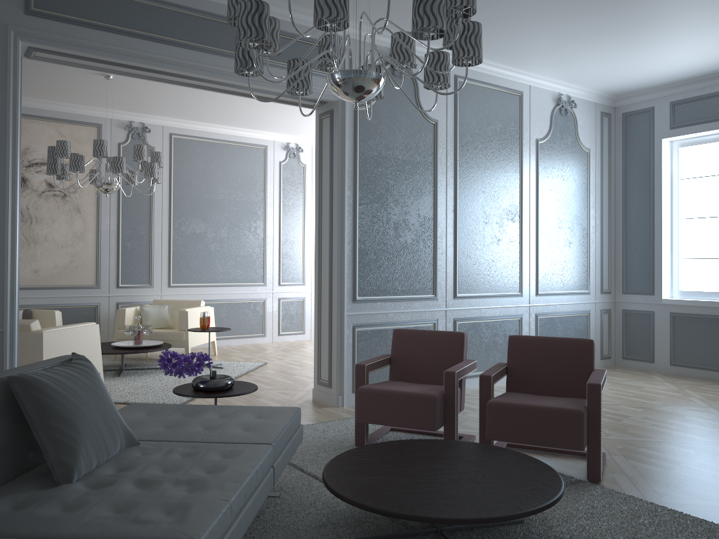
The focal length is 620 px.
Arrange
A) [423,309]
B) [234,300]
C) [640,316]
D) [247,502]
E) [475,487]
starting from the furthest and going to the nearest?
[234,300]
[640,316]
[423,309]
[475,487]
[247,502]

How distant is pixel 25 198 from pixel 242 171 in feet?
8.24

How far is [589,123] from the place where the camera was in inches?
243

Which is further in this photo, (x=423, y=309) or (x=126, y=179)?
(x=126, y=179)

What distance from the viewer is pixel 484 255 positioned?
530cm

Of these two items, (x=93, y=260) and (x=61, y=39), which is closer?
(x=61, y=39)

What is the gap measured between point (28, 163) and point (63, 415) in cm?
557

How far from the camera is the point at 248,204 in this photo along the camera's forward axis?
800 cm

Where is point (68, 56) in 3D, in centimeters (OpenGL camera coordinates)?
(-164, 114, -350)

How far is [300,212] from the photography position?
845cm

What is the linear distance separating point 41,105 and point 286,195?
304cm

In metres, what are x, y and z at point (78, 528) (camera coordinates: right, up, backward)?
(-0.67, -0.65, -1.49)

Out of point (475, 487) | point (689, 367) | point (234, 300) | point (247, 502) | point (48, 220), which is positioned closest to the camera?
point (247, 502)

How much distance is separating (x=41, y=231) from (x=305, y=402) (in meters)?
3.85

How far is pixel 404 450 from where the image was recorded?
2.58 metres

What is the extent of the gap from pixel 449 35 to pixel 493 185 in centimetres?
295

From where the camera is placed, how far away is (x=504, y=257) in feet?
17.8

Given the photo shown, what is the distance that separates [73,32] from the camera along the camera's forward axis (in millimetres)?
3433

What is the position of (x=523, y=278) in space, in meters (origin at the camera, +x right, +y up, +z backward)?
(1.47, -0.18, -5.58)

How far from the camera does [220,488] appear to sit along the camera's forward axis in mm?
1769

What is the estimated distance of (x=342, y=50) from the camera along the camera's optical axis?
2640 mm

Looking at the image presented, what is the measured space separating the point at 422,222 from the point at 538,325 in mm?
1646

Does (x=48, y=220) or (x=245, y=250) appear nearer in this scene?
(x=48, y=220)
